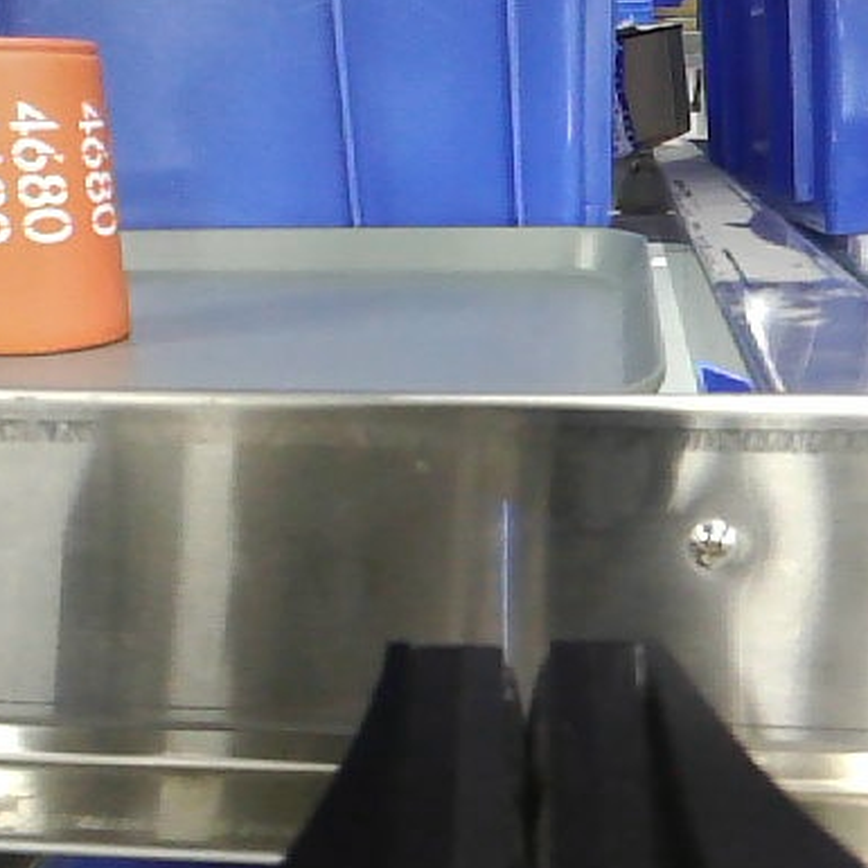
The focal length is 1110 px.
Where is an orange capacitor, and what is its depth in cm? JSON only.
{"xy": [19, 190], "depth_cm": 28.8}
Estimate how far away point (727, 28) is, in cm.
74.5
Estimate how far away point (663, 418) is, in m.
0.187
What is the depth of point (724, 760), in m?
0.092
